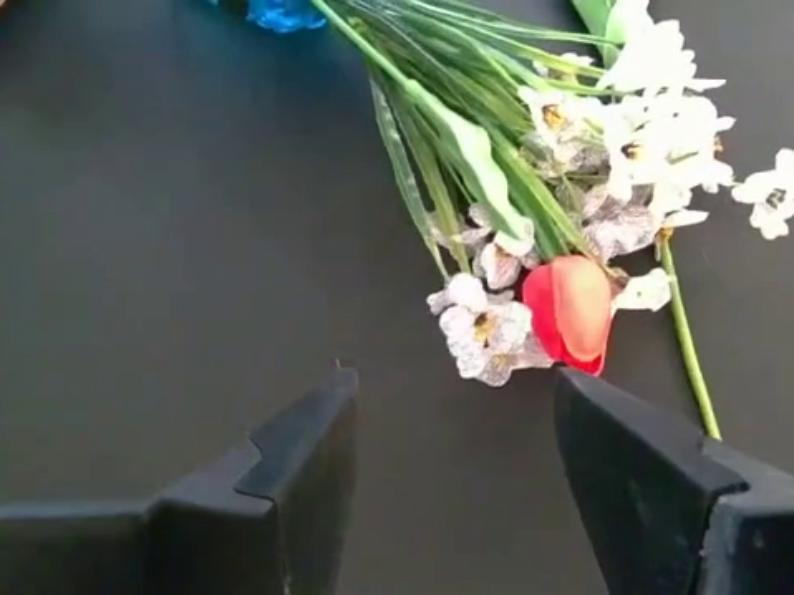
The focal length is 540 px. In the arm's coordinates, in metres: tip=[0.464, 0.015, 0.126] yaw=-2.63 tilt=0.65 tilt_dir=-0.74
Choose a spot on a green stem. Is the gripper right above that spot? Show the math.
Green stem: at (693, 370)
Where the gripper would land: (511, 415)
Gap right in the image ≈ 0.073 m
Gap up in the image ≈ 0.018 m
Image right, in the arm's axes = (cos(yaw), sin(yaw)) = (cos(-2.63), sin(-2.63)) = (-0.872, -0.490)
Image up, in the arm's axes = (-sin(yaw), cos(yaw)) = (0.490, -0.872)
Move = gap right × image right + gap up × image up = 0.073 × (-0.872, -0.490) + 0.018 × (0.490, -0.872) = (-0.055, -0.051) m
Target = tip + move = (0.464, 0.015) + (-0.055, -0.051) = (0.409, -0.036) m
Distance to move = √((-0.055)² + (-0.051)²) = 0.075 m
Lined up (within 0.02 m)? 0.075 ≥ 0.02, so no
